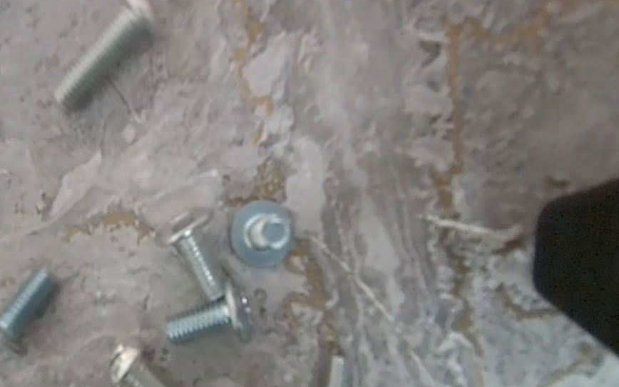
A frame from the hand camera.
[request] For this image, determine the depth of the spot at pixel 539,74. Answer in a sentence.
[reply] The spot at pixel 539,74 has a depth from the camera of 4.1in.
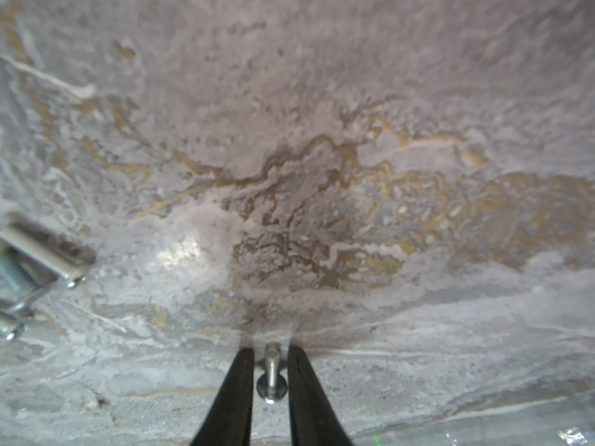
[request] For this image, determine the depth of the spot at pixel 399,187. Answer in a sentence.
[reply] The spot at pixel 399,187 has a depth from the camera of 2.5in.
